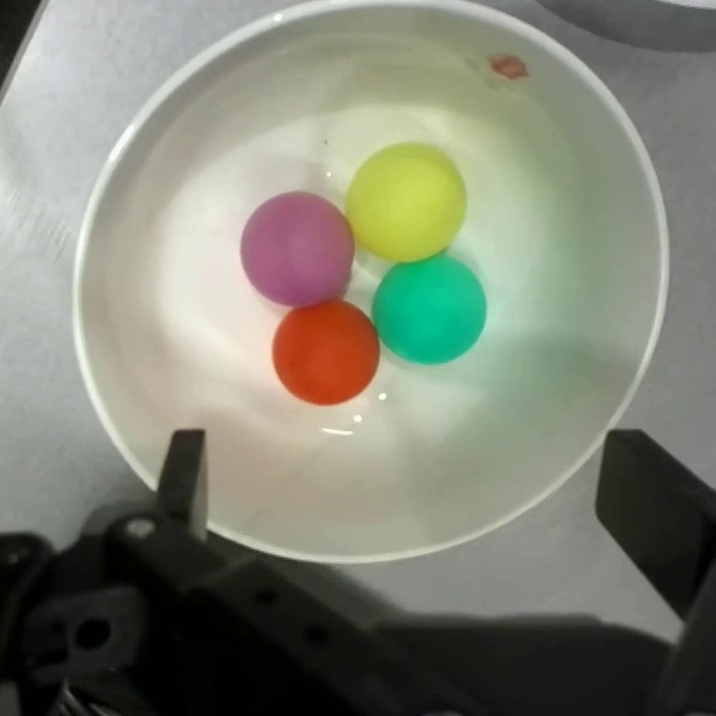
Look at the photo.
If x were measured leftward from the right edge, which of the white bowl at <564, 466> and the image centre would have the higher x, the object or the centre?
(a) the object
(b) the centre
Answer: b
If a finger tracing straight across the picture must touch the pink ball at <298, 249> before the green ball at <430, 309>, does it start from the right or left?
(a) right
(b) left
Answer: b
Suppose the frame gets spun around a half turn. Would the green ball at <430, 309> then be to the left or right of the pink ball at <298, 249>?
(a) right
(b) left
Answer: b
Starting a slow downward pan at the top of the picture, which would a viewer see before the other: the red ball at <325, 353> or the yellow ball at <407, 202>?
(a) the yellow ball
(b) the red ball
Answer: a
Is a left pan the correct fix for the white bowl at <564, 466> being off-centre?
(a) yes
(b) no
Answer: b
